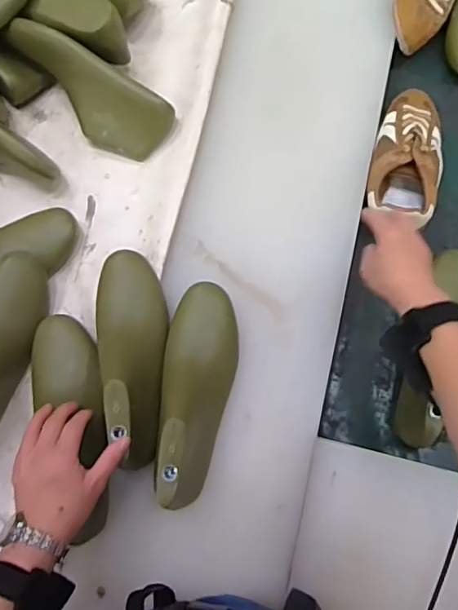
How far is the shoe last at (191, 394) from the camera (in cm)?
57.7
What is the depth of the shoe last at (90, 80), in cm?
68.6
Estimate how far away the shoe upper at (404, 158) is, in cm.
68.9
